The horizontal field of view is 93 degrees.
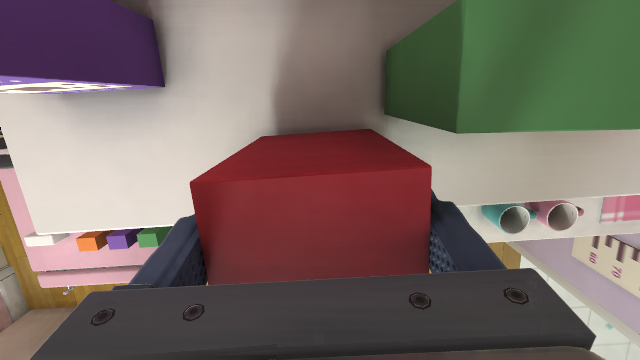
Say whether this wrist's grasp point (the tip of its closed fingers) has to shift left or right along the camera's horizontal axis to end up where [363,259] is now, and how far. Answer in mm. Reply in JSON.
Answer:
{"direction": "right", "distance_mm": 19}

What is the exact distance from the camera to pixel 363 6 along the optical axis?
0.23 meters

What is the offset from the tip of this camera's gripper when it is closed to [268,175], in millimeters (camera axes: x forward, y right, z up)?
(-51, -17, 11)

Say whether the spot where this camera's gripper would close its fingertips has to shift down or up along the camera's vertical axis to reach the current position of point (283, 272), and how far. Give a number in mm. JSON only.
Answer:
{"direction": "down", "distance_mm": 27}

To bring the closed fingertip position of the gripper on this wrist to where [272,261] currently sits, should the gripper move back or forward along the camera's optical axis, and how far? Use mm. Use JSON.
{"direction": "back", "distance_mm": 44}

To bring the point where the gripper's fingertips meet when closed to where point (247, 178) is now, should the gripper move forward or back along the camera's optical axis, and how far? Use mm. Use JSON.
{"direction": "back", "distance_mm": 52}

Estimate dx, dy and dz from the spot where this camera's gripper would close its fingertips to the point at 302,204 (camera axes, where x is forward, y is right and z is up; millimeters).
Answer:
(-50, -5, 0)

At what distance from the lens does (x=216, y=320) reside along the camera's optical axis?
0.07 meters

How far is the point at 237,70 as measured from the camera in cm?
24.7

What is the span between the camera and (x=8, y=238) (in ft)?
6.03

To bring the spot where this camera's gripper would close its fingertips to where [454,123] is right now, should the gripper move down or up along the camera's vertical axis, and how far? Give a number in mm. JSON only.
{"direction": "up", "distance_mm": 32}

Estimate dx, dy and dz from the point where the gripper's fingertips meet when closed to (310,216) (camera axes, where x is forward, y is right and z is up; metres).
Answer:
(-0.049, -0.002, -0.004)

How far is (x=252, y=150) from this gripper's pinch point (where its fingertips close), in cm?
4.7

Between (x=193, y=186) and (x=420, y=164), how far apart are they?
0.08m

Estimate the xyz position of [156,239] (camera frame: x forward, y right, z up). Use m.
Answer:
(0.794, -0.423, -0.154)

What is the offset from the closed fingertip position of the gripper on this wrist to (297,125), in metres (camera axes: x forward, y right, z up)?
(0.094, -0.017, 0.055)

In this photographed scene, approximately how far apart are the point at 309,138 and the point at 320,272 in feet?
0.36

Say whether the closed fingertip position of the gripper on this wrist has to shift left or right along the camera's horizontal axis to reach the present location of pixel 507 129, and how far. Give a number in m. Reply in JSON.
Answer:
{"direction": "right", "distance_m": 0.075}

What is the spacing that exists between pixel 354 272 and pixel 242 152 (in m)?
0.09

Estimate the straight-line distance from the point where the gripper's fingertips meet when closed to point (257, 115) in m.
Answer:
0.12
